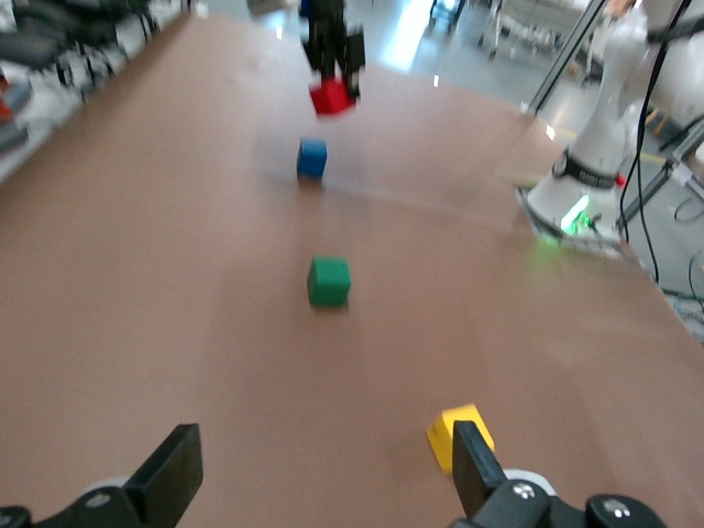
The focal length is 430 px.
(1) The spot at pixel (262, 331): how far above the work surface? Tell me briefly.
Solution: Its height is 0.0 inches.
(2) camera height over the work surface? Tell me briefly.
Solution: The camera is at 18.1 inches.
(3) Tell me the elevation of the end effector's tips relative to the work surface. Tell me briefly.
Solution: The tips are 12.0 inches up.
